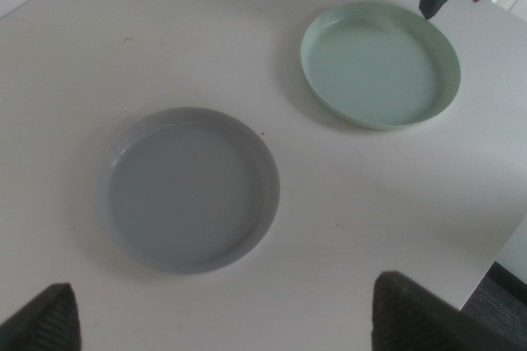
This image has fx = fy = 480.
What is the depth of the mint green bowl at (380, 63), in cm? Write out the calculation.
True size ≈ 19.5 cm
Edges: (301, 46), (459, 86)
Apparent size = √((459 − 301)² + (86 − 46)²) = 163 px
Distance from the camera = focal length × true size ÷ apparent size = 480 × 19.5 ÷ 163 = 57.4 cm
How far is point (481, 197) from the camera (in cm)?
52.1
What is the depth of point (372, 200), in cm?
51.7
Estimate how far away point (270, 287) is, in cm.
46.8
